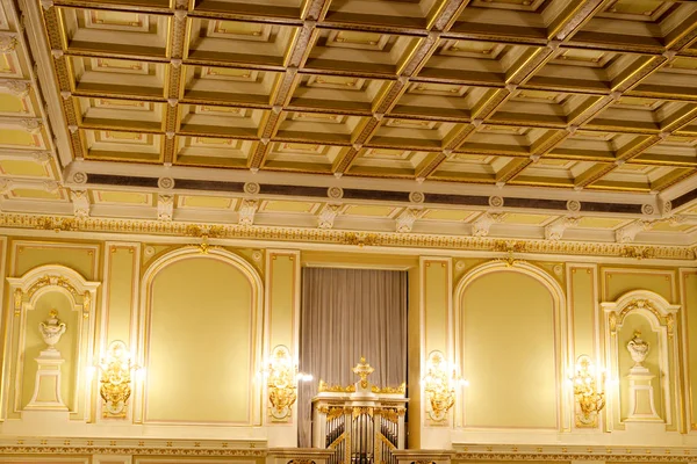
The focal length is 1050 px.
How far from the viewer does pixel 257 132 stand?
14.2m

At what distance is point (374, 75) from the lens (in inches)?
466

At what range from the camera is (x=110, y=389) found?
16953 millimetres

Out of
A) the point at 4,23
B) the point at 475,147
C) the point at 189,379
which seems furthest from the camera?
the point at 189,379

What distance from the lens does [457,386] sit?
1828 cm

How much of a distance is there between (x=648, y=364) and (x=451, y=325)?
12.2 feet

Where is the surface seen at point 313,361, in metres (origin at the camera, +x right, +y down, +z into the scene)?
(-0.66, 2.40, 19.48)

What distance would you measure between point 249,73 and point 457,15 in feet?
11.0

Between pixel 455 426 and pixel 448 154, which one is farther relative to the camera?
pixel 455 426

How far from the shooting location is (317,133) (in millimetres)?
14320

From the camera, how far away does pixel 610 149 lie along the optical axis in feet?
49.2

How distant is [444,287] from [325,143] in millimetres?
5290

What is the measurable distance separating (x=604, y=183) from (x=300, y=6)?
296 inches

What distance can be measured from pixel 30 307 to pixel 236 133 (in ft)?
17.6

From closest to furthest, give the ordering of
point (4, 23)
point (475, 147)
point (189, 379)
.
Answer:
point (4, 23) → point (475, 147) → point (189, 379)

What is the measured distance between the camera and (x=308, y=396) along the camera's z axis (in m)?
19.2

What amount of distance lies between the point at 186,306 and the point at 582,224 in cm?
697

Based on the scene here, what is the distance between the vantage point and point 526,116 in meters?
13.4

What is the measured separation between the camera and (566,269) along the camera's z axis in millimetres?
19078

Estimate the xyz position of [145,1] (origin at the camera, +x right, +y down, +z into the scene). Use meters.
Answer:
(-1.98, -2.25, 10.27)

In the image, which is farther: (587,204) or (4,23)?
(587,204)

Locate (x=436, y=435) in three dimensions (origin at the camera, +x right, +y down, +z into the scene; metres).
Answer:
(1.50, 3.48, 17.97)
